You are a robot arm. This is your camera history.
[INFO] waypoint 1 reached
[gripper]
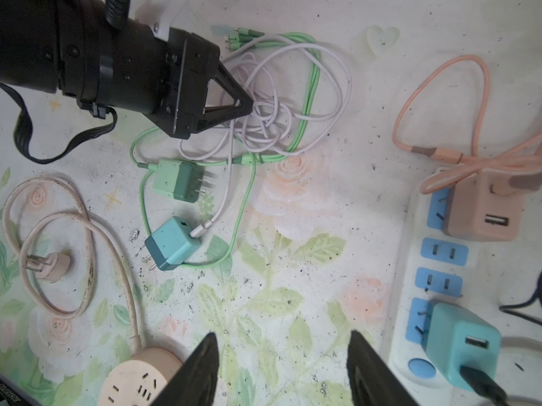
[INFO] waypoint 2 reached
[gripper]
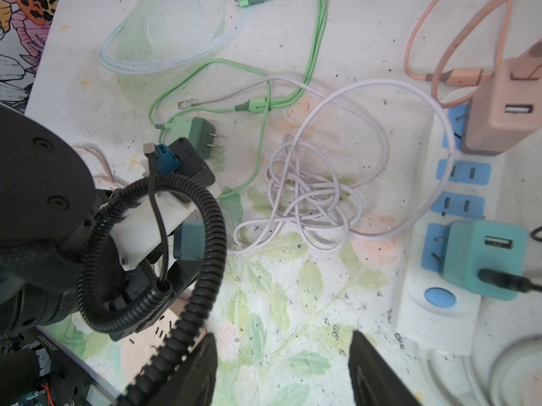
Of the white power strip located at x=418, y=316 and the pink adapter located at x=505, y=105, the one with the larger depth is the white power strip.
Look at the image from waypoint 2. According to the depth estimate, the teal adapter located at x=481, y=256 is 121 millimetres from the camera.
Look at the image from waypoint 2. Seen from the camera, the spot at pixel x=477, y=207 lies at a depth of 160 millimetres.
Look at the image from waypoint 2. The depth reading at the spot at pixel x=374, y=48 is 235 millimetres.
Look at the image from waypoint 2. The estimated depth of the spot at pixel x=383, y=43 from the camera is 232 millimetres.
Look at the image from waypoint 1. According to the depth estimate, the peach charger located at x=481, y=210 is 138 millimetres from the camera.
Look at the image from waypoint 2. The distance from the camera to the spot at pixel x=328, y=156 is 237 millimetres.
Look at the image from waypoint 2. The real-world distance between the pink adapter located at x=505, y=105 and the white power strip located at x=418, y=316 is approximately 141 millimetres.
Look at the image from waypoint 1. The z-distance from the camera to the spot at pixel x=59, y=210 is 344 millimetres.
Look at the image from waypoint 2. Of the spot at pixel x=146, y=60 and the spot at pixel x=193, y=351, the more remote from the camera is the spot at pixel x=146, y=60.
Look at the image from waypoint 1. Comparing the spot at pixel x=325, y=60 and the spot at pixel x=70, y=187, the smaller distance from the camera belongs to the spot at pixel x=325, y=60.
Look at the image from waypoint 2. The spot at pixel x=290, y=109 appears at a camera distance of 261 millimetres.
